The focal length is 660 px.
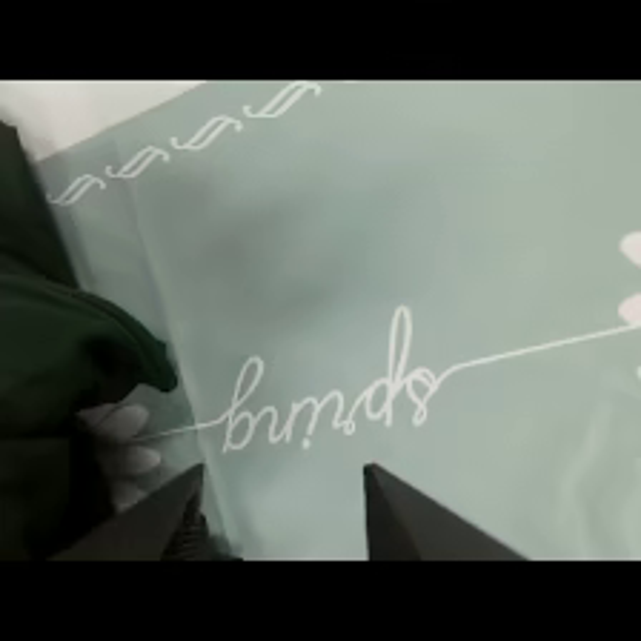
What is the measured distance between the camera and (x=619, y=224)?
8.65 inches

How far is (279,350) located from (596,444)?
0.125 meters

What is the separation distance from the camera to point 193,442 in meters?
0.295

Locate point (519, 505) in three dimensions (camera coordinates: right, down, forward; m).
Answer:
(0.091, 0.056, 0.248)

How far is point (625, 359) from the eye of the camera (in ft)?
0.742

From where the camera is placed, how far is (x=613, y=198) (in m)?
0.219

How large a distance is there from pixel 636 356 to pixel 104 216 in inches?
8.79

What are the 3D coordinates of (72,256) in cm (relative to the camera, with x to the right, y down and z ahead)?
(-9.6, -4.7, 30.7)

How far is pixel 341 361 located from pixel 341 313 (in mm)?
20

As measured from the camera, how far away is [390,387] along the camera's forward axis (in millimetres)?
260

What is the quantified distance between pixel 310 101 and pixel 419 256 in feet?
0.242

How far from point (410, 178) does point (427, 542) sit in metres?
0.150

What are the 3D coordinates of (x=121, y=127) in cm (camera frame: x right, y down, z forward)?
(-6.9, -10.1, 28.8)

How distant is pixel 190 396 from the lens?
0.294 m

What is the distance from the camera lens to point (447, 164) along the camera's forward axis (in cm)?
23.9

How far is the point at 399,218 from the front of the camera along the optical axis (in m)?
0.249

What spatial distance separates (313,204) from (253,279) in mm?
40

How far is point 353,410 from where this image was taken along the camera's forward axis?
0.876 ft
